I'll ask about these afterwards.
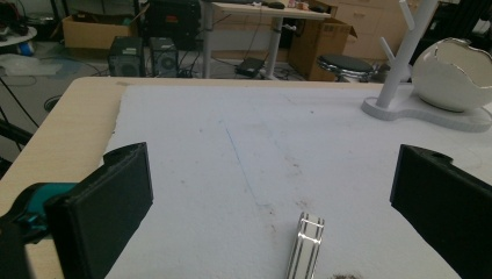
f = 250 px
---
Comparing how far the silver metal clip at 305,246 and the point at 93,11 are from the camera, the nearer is the silver metal clip at 305,246.
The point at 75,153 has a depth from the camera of 27.6 centimetres.
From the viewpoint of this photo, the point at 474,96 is 38.8 centimetres away.
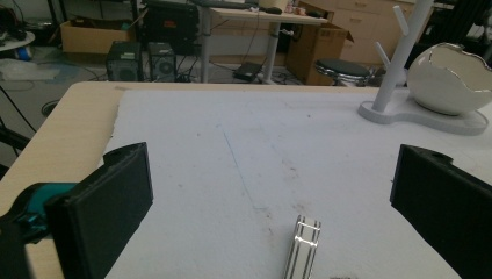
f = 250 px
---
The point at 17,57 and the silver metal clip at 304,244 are 295.0 centimetres apart.
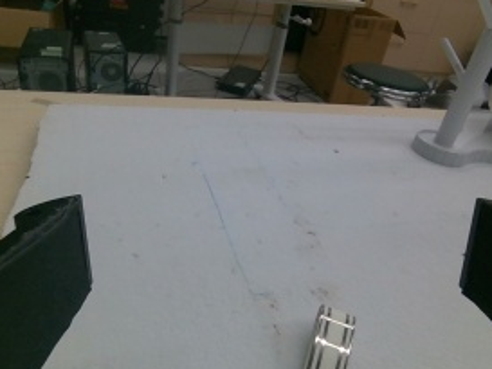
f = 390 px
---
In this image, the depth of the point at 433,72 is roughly 326.3 centimetres.
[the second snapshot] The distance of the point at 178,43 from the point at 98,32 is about 71.7 centimetres.
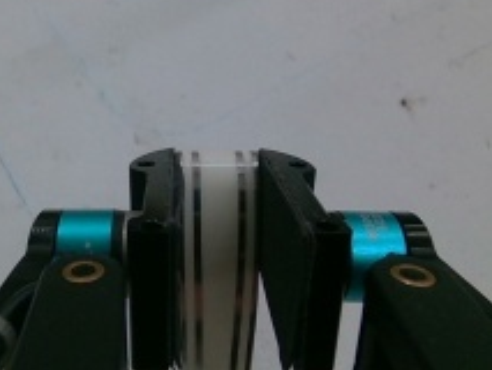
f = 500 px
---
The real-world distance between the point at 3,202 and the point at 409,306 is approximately 16.8 centimetres.
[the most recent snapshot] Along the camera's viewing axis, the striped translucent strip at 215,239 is 9.8 centimetres out.
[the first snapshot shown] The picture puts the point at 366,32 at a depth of 292.5 centimetres.
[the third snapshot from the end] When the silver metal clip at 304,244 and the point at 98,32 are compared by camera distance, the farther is the point at 98,32.
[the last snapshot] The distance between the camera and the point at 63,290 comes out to 6.4 centimetres.
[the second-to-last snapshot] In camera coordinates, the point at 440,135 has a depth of 41.8 centimetres.
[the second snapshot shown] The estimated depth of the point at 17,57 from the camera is 217.1 centimetres.
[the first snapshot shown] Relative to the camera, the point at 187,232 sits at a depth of 19.1 centimetres.
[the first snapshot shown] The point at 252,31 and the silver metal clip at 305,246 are 259.8 centimetres apart.
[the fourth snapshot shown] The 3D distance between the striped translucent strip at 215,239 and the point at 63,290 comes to 3.9 centimetres.
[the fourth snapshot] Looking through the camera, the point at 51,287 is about 6.4 centimetres away.
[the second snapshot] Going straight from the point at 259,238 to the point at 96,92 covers 37.1 centimetres.
